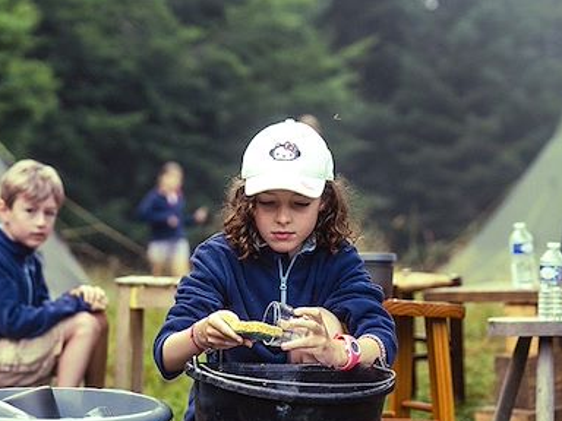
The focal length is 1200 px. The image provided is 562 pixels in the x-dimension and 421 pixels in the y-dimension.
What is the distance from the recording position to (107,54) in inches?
778

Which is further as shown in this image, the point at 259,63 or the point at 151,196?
the point at 259,63

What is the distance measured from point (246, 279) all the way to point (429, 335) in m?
1.43

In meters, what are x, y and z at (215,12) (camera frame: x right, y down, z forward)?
(-1.22, -3.71, 22.50)

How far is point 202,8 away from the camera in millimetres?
22377

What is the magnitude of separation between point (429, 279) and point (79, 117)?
14479 millimetres

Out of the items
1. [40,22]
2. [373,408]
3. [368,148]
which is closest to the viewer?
[373,408]

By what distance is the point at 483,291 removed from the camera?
4.57 m

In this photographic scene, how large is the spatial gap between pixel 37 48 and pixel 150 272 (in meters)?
7.47

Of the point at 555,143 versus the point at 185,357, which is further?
the point at 555,143

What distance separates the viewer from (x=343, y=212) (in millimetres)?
2770

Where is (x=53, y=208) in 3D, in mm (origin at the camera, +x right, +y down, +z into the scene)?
(-774, -7, 4062)

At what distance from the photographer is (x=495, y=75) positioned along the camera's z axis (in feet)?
83.5

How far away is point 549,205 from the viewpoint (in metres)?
13.0

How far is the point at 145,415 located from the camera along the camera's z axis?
237 cm

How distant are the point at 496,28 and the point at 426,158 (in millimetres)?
4203

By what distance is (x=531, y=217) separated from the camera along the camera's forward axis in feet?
42.5

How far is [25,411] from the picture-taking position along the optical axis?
2633 millimetres

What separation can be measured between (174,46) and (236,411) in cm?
1818

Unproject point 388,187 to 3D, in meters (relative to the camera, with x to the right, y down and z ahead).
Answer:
(2.22, -0.47, 24.70)

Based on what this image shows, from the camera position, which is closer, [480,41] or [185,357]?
[185,357]

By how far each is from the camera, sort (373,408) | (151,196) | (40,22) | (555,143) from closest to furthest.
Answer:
(373,408) → (151,196) → (555,143) → (40,22)

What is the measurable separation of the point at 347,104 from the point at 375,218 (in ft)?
7.65
